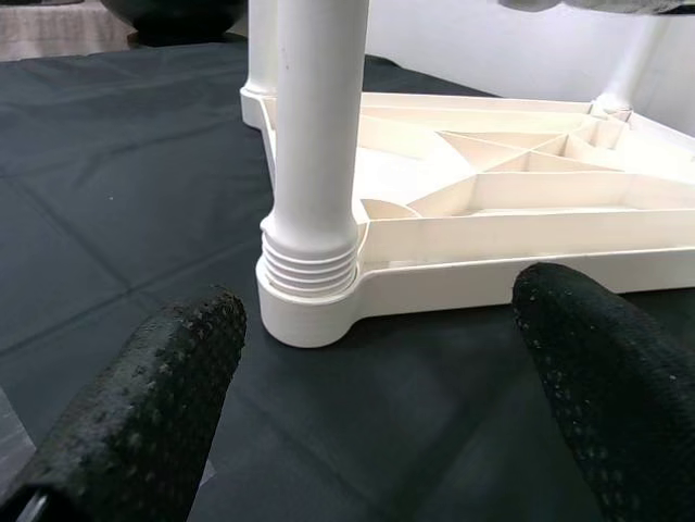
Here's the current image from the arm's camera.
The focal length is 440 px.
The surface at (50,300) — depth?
It's about 9.3 inches away.
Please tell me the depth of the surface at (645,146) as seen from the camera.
The surface at (645,146) sits about 17.4 inches away.
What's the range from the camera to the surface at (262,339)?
I'd estimate 9.0 inches.
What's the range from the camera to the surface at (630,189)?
Somewhere near 15.0 inches.
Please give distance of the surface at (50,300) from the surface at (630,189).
Around 17.1 inches.
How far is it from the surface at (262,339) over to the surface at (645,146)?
Around 16.9 inches, point to point.
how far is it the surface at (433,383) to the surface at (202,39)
Roughly 36.1 inches.
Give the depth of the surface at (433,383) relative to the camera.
8.6 inches from the camera.
